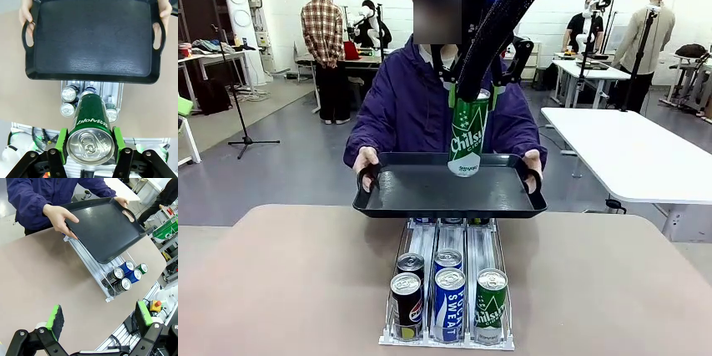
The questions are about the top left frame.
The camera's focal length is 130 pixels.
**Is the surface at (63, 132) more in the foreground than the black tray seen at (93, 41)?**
Yes

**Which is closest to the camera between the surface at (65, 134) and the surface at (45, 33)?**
The surface at (65, 134)

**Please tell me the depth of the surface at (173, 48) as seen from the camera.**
0.505m

